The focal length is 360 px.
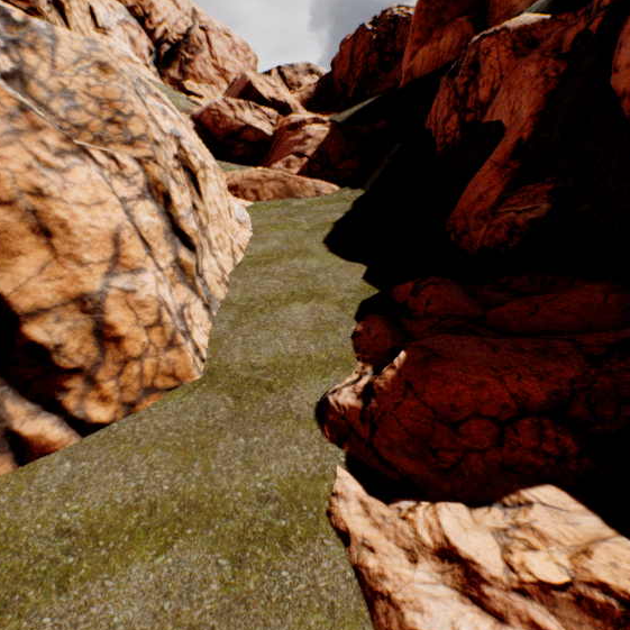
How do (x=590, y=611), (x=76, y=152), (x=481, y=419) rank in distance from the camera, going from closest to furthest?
1. (x=590, y=611)
2. (x=481, y=419)
3. (x=76, y=152)

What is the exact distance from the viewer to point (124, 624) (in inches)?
174

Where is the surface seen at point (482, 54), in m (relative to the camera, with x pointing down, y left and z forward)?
(-10.14, -6.49, 14.06)

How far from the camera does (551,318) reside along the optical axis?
785 cm

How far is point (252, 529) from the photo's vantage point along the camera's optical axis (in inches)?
212

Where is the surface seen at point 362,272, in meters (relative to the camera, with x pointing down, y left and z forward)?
(-1.44, -1.57, 12.08)

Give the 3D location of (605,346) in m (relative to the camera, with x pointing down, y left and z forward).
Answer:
(0.54, -4.98, 6.29)

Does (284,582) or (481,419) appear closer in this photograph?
(284,582)

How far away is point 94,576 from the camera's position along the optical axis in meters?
4.85

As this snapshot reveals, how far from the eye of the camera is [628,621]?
410cm

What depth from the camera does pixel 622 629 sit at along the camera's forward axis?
161 inches

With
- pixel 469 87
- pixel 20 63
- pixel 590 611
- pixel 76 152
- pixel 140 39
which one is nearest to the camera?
pixel 590 611

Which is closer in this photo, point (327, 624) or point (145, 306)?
point (327, 624)

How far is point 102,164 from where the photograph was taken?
7602 mm

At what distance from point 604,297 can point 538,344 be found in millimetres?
2191

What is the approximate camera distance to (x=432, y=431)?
6.36 metres

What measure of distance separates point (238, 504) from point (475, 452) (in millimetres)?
4002

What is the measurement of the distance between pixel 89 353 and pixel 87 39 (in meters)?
8.30

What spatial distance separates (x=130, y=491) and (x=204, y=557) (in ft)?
5.71

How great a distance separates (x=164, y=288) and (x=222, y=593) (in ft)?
19.2

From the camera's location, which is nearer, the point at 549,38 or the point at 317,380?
the point at 317,380

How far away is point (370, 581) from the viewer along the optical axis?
480 centimetres

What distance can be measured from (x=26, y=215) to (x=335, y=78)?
5352 cm
